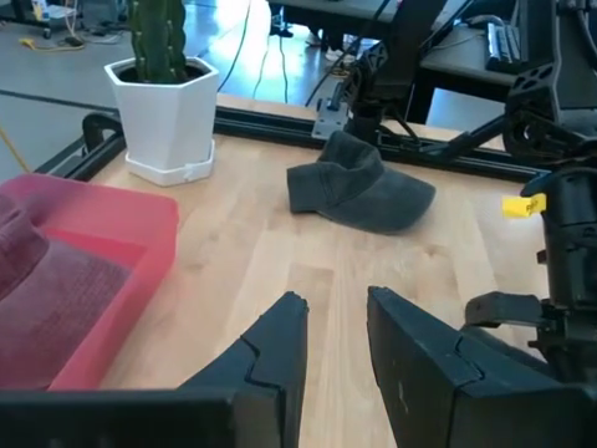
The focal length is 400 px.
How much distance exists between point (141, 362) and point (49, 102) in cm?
305.9

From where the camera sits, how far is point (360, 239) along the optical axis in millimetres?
503

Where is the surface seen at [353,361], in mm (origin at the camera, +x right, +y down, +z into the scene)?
(50, 125, 363)

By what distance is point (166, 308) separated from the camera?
39.2 cm

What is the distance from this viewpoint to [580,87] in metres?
0.334

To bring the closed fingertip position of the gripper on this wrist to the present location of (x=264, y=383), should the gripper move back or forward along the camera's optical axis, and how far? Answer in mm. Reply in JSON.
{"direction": "back", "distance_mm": 52}

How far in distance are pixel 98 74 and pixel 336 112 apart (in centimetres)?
321.9

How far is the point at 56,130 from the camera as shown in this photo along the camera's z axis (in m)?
2.484

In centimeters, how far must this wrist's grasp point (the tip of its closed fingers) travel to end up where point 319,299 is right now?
31.5

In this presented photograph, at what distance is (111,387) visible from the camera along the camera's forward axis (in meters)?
0.323

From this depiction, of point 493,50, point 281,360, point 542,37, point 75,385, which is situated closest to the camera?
point 281,360

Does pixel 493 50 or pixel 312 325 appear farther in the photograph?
pixel 493 50

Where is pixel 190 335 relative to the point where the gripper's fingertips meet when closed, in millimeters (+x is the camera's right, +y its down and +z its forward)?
(-109, 83, 260)

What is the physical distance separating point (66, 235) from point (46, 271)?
0.151 meters

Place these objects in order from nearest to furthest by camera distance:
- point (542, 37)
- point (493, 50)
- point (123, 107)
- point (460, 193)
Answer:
point (542, 37) → point (123, 107) → point (460, 193) → point (493, 50)

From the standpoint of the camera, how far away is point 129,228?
17.39 inches

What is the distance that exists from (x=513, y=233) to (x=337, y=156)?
26.5cm

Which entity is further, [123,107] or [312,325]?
[123,107]

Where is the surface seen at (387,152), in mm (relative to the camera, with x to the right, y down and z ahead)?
(147, -118, 668)

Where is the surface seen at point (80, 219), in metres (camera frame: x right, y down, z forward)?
(-0.247, -0.005, 0.451)

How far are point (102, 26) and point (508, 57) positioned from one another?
15.150 ft

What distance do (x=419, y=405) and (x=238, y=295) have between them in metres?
0.355

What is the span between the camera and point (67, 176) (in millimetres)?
522

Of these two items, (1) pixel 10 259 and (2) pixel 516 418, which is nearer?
(2) pixel 516 418

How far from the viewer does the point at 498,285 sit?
45.9 centimetres

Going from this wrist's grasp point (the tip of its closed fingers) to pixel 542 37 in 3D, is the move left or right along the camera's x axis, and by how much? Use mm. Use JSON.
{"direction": "right", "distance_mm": 195}

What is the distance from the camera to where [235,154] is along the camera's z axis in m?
0.645
